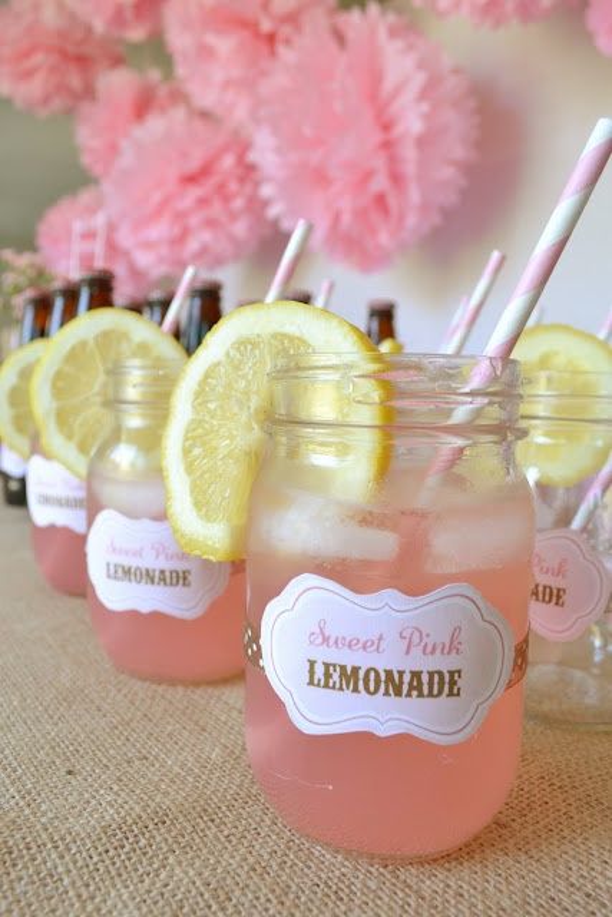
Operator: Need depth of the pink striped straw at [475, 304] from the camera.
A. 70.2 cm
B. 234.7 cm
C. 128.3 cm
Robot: A. 70.2 cm
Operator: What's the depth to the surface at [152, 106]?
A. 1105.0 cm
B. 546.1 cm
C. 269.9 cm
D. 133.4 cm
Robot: D. 133.4 cm
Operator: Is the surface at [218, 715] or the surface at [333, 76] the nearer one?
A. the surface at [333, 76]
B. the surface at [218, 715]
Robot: B. the surface at [218, 715]
